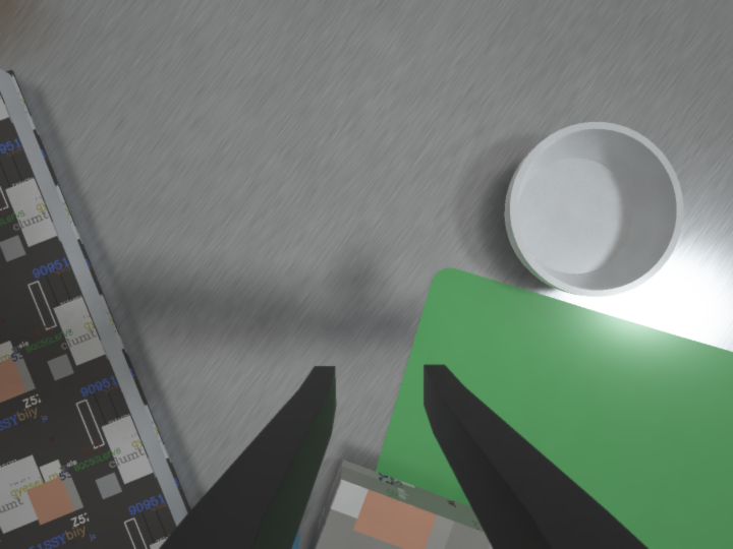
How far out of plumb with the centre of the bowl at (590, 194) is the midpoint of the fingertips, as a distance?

12.1 cm.

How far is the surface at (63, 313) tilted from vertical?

90°.

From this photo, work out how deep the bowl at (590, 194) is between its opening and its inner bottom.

1.9 cm.

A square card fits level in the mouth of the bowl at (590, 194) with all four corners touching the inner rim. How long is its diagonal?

7.4 cm.

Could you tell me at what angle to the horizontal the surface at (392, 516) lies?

0°.

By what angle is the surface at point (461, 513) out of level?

90°.

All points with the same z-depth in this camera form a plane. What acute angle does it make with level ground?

1°.

